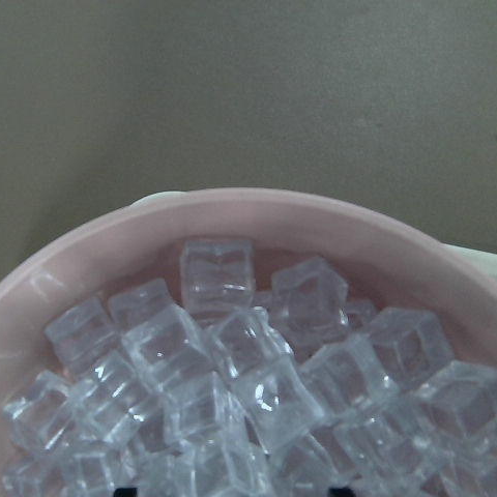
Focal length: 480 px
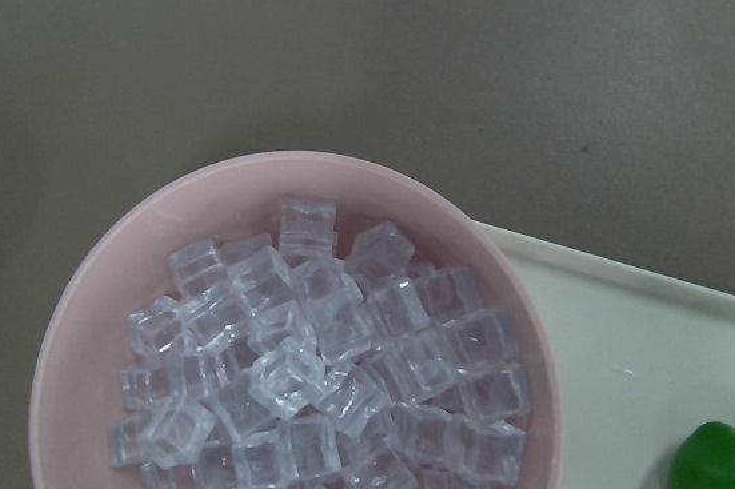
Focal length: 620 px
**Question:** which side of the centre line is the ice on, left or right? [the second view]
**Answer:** Left

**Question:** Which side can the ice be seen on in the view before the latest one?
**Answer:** Left

